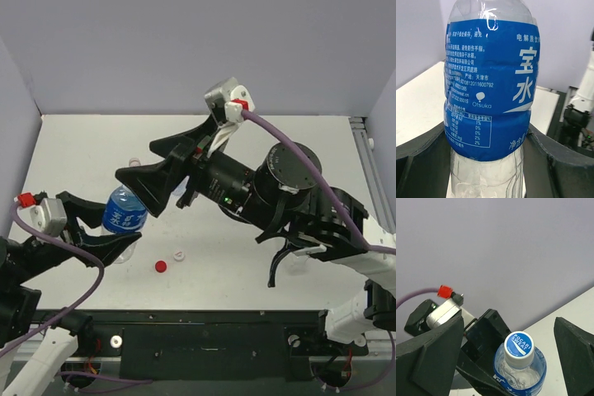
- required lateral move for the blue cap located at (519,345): Right
